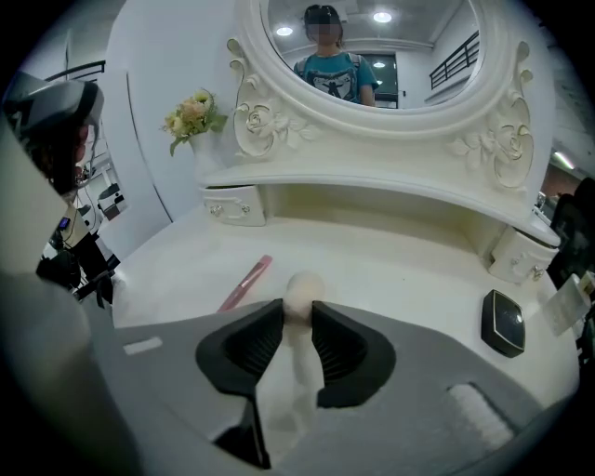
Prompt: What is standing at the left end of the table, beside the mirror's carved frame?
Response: It is a white vase holding a bunch of flowers.

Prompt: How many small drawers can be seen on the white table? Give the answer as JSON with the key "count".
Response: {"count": 2}

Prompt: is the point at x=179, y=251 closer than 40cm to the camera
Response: Yes.

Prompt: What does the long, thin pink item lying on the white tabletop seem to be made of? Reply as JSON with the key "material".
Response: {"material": "plastic"}

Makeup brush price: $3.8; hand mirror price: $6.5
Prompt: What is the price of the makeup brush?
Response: $3.8

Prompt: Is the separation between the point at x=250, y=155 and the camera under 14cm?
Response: No.

